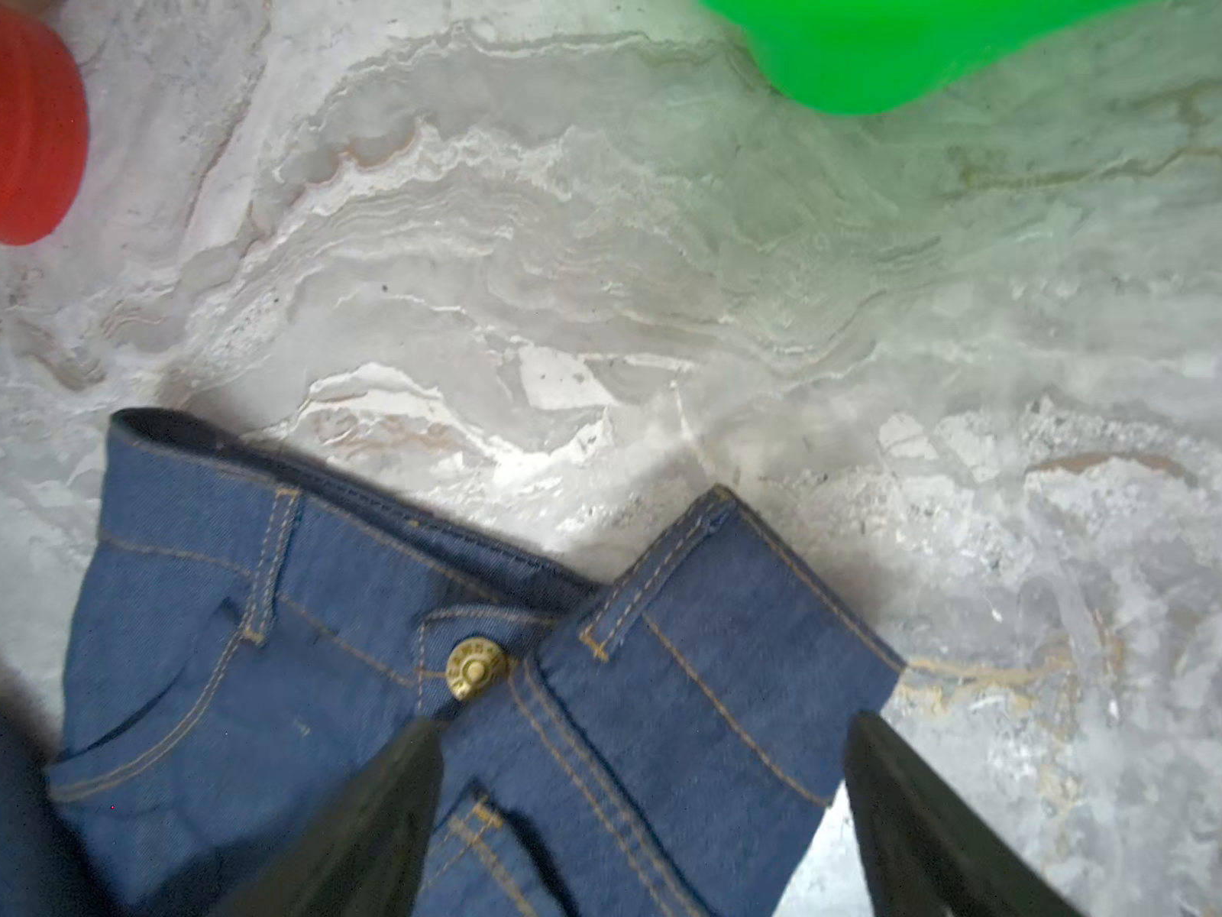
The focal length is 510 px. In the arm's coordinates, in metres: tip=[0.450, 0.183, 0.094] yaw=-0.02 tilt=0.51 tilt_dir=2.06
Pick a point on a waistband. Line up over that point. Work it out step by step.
Waistband: pixel (695, 604)
Going straight down, the gripper lands at: (677, 642)
Offset right in the image ≈ 0.005 m
Offset up in the image ≈ 0.010 m
Image right, in the arm's axes = (cos(yaw), sin(yaw)) = (cos(-0.02), sin(-0.02)) = (1.000, -0.020)
Image up, in the arm's axes = (-sin(yaw), cos(yaw)) = (0.020, 1.000)
Move = offset right × image right + offset up × image up = 0.005 × (1.000, -0.020) + 0.010 × (0.020, 1.000) = (0.005, 0.010) m
New position = tip + move = (0.450, 0.183) + (0.005, 0.010) = (0.455, 0.193) m
Length of the move = √(0.005² + 0.010²) = 0.011 m
Lined up before moving (within 0.02 m)? 0.011 < 0.02, so yes
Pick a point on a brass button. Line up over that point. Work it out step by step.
Brass button: pixel (476, 667)
Going straight down, the gripper lands at: (677, 642)
Offset right in the image ≈ -0.071 m
Offset up in the image ≈ -0.020 m
Image right, in the arm's axes = (cos(yaw), sin(yaw)) = (cos(-0.02), sin(-0.02)) = (1.000, -0.020)
Image up, in the arm's axes = (-sin(yaw), cos(yaw)) = (0.020, 1.000)
Move = offset right × image right + offset up × image up = -0.071 × (1.000, -0.020) + (-0.020) × (0.020, 1.000) = (-0.071, -0.019) m
New position = tip + move = (0.450, 0.183) + (-0.071, -0.019) = (0.379, 0.164) m
Length of the move = √((-0.071)² + (-0.019)²) = 0.073 m
Lined up before moving (within 0.02 m)? 0.073 ≥ 0.02, so no
